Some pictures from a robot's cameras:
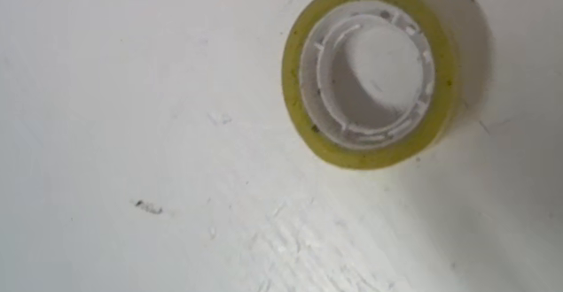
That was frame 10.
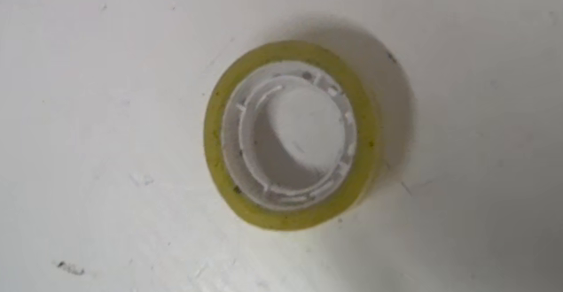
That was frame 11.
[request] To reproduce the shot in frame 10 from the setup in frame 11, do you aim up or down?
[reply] down
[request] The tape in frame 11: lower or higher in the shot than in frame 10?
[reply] lower
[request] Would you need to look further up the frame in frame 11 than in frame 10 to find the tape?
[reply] no
